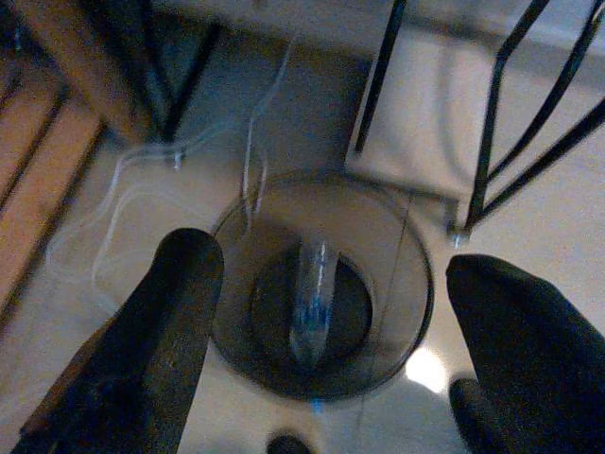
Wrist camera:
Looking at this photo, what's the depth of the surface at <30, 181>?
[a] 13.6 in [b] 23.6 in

[b] 23.6 in

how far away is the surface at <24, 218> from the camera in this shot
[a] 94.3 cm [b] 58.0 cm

[b] 58.0 cm

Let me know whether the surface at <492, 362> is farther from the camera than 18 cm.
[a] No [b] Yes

[a] No

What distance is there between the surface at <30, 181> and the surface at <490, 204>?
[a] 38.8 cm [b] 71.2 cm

[b] 71.2 cm

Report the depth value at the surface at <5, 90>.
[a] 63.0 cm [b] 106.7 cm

[a] 63.0 cm

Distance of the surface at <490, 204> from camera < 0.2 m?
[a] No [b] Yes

[a] No

